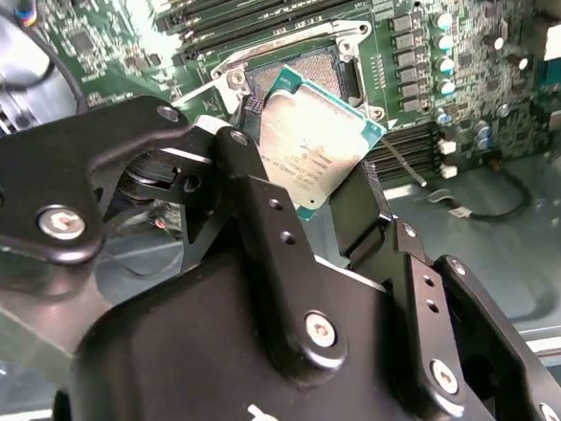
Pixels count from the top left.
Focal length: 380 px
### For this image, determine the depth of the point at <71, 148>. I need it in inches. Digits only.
3.0

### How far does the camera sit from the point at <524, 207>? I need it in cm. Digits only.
24.0

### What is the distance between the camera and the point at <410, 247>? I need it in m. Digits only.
0.118

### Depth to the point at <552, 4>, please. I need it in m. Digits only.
0.203

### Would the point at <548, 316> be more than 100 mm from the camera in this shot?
Yep

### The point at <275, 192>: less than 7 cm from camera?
Nope

